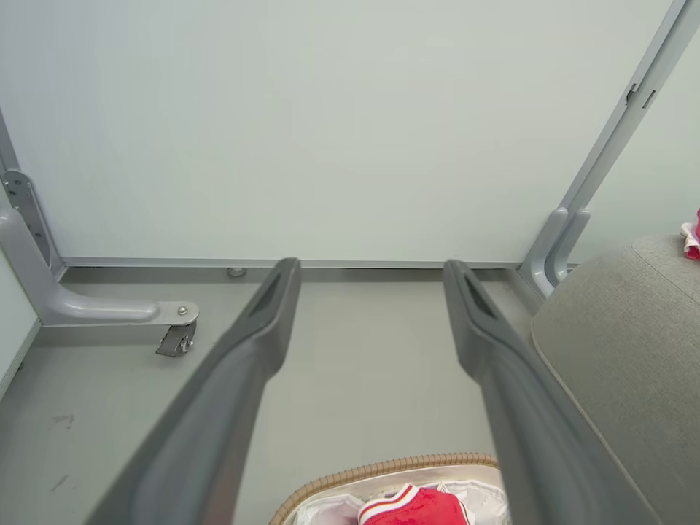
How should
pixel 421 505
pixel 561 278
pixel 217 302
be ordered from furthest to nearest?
pixel 561 278 → pixel 217 302 → pixel 421 505

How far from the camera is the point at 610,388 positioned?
1.512 feet

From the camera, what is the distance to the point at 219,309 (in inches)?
27.12

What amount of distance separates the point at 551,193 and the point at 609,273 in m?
0.298

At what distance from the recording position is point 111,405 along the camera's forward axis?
520mm

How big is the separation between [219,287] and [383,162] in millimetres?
413

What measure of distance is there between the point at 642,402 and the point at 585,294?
0.155 m

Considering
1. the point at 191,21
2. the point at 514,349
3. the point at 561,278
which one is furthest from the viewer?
the point at 561,278

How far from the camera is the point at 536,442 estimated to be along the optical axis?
0.200 feet

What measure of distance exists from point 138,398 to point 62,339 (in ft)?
0.590

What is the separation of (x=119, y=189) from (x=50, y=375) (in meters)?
0.299

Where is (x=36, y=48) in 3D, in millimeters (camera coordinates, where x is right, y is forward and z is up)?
(-381, 411, 259)

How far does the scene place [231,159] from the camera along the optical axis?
0.552 m

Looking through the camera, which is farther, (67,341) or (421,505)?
(67,341)

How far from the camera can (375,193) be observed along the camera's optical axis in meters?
0.645

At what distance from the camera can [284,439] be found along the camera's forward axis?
52.6 cm

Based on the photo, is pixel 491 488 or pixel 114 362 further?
pixel 114 362

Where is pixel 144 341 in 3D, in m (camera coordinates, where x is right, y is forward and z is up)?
(-0.346, 0.607, -0.133)

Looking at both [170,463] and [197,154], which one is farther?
[197,154]

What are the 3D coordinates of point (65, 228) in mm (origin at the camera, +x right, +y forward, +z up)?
(-458, 571, 55)

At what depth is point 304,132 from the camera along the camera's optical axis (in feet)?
1.789

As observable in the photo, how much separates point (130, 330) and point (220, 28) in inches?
19.47

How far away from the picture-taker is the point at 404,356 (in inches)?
26.62
